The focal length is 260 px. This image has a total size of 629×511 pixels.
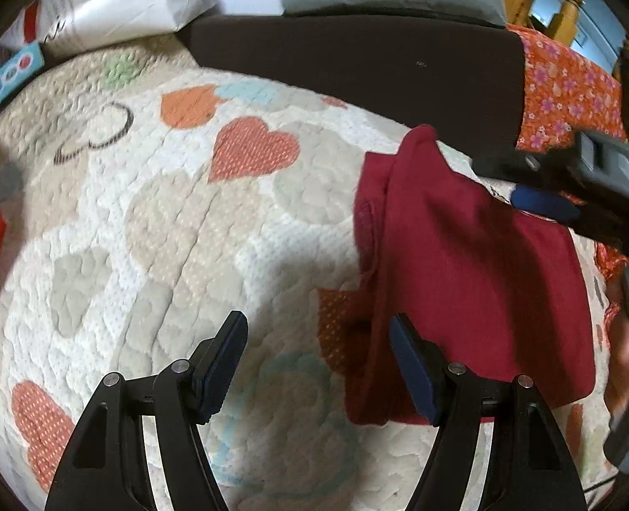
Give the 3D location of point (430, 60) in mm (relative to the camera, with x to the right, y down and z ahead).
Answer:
(170, -287, 263)

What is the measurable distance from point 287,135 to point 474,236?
206 millimetres

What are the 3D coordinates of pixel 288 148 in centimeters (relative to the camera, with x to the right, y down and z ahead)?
(-2.6, -10.4, 23.2)

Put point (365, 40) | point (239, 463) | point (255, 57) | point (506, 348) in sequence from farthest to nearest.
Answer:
point (255, 57) > point (365, 40) > point (506, 348) > point (239, 463)

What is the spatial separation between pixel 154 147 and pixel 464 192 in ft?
1.00

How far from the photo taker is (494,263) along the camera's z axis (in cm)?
18.5

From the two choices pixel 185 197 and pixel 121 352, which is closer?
pixel 121 352

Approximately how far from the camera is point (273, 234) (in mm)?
187

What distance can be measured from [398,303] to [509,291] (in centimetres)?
13.1

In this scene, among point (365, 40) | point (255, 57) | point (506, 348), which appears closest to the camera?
point (506, 348)

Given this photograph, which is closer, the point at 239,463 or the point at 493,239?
the point at 239,463

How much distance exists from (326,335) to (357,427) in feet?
0.22

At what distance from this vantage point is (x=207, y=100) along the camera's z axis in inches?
9.71

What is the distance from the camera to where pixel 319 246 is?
19.2cm

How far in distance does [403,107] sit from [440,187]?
214 mm

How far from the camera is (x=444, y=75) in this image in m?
0.27

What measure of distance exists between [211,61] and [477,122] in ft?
1.50

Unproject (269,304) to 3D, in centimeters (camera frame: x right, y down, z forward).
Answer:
(-2.9, 3.2, 16.2)

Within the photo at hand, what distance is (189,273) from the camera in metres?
0.16

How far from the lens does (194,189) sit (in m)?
0.19

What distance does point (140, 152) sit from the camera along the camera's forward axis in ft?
0.62

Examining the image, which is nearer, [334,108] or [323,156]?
[323,156]

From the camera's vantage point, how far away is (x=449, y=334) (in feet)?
0.47
